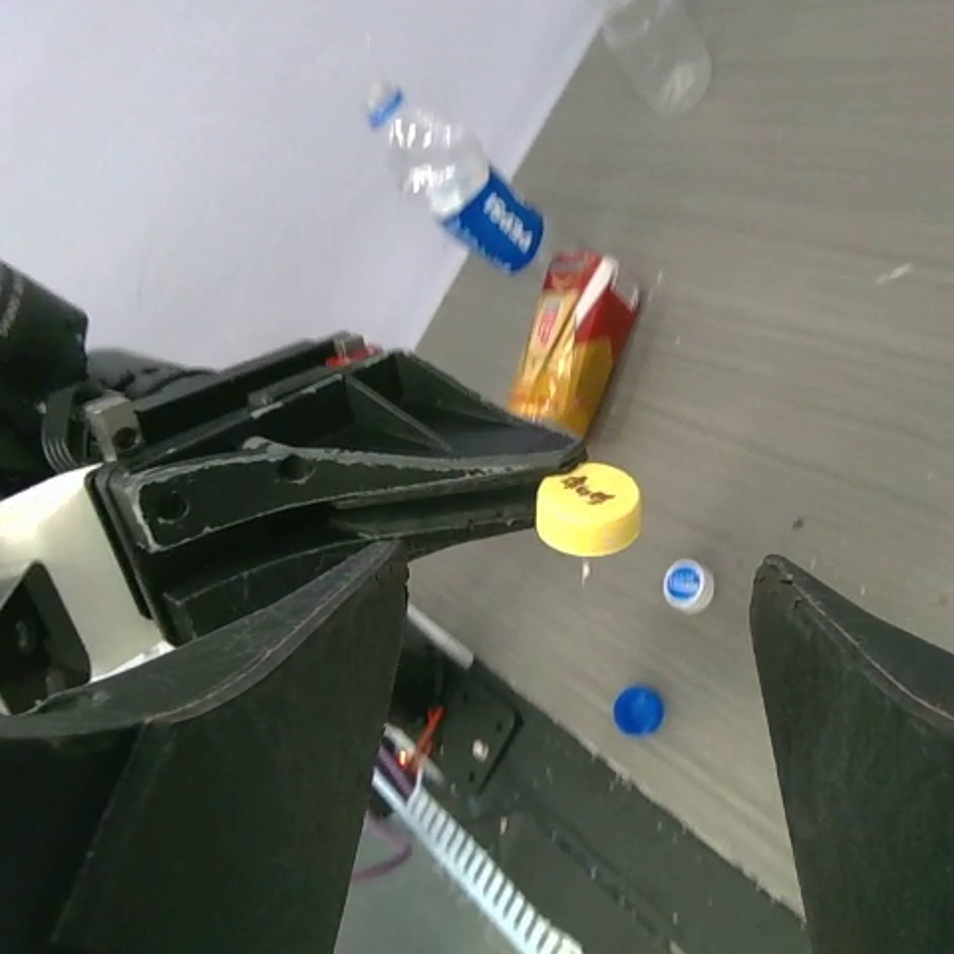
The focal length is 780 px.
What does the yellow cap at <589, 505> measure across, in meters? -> 0.029 m
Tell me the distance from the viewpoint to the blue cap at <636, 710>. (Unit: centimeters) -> 49.6 cm
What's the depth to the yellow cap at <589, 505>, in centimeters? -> 21.6 cm
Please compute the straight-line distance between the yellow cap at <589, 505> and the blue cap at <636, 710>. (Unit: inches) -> 12.4 in
